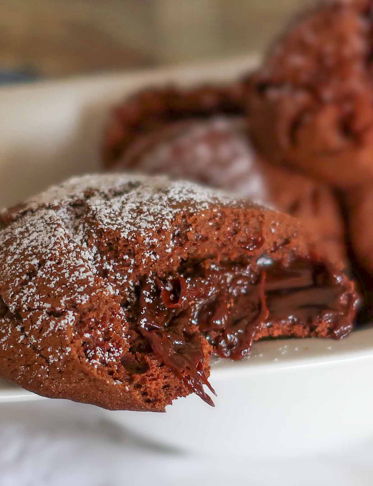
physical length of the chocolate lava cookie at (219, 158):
63 mm
